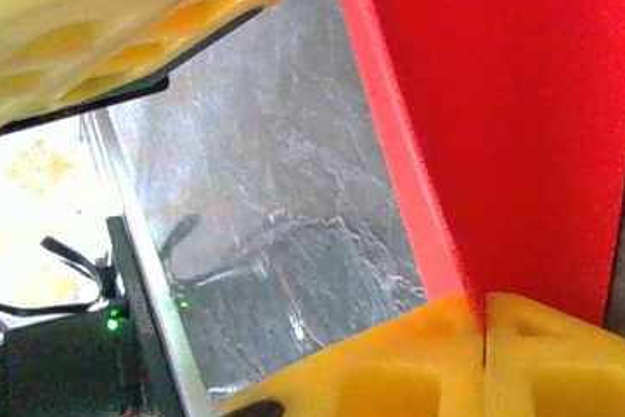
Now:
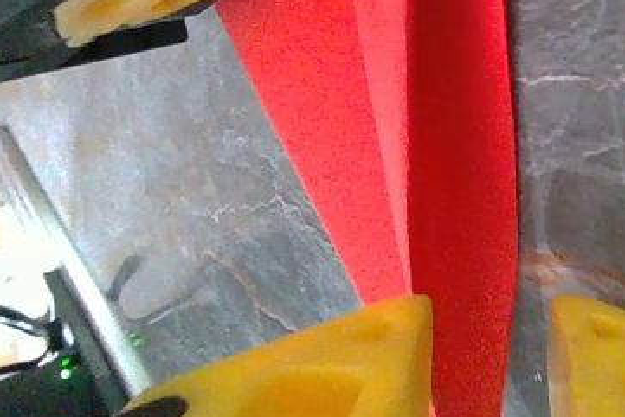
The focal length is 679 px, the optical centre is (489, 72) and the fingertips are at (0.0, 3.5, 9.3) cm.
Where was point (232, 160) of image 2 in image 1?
[296, 163]
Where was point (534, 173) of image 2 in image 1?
out of view
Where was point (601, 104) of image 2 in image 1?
out of view
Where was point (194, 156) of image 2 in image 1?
[258, 147]
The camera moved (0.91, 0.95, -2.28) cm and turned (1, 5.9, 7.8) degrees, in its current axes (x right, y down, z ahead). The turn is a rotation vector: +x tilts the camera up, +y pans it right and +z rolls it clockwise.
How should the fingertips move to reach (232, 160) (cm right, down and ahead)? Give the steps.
In image 1: (296, 163)
Lens distortion: small
Without the rotation = (296, 163) rotated by (-1, -5.9, -7.8) degrees = (233, 210)
Parallax in y = 210 - 160 = 50 px
Pixels from centre = 210 - 72 = 138 px
Depth = (focal length * move down - pixels from centre * move ahead) / parallax = (679 * 0.95 - 138 * (-2.28)) / 50 = (645.05 - (-314.64)) / 50 = 959.69 / 50 = 19.2 cm
Right of the camera = (x - centre x) * depth / focal length = (232 - 489) * 19.2 / 679 = -7.3 cm
Down from the camera = (y - centre y) * depth / focal length = (160 - 72) * 19.2 / 679 = 2.5 cm
From the fingertips = (right, down, depth) - fingertips = (-7.3, 2.5, 19.2) - (0.0, 3.5, 9.3) = (-7.3, -1.0, 9.9) cm
Between the fingers? no
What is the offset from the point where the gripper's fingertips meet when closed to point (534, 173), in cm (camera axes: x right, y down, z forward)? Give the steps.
In image 1: out of view, so can't triangulate
Estimated depth ~ 10.3 cm
Right of the camera = (x - centre x) * depth / focal length = (534 - 489) * 10.3 / 679 = 0.7 cm
Down from the camera = (y - centre y) * depth / focal length = (173 - 72) * 10.3 / 679 = 1.5 cm
From the fingertips = (right, down, depth) - fingertips = (0.7, 1.5, 10.3) - (0.0, 3.5, 9.3) = (0.7, -2.0, 1.0) cm
Between the fingers? no
